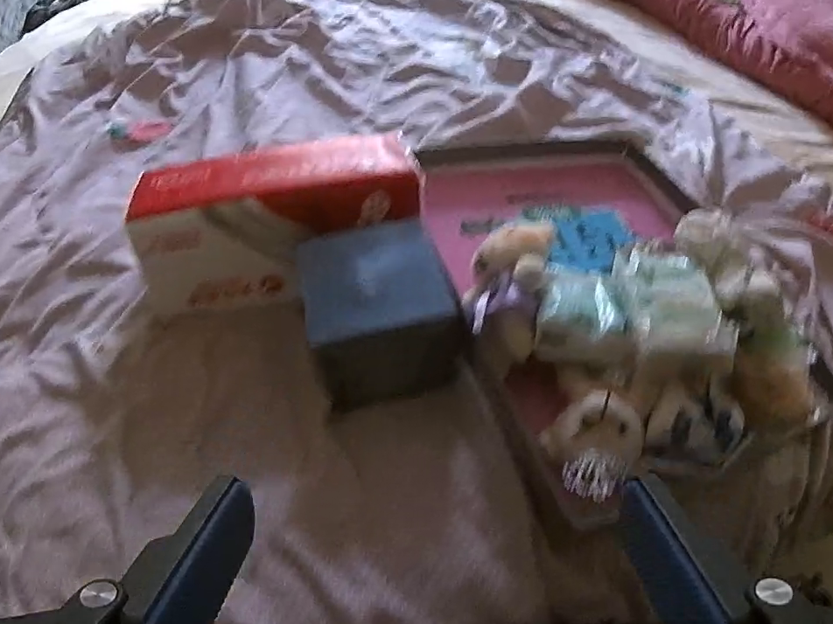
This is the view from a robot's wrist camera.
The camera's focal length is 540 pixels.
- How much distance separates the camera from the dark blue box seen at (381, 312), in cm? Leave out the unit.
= 25.8
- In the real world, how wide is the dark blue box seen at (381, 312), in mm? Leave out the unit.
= 75
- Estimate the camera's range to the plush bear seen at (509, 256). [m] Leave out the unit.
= 0.294
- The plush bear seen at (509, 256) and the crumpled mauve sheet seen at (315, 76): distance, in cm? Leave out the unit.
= 38.5
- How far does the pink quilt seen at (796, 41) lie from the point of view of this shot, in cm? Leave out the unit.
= 66.0
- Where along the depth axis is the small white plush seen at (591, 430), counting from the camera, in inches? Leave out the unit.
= 9.5
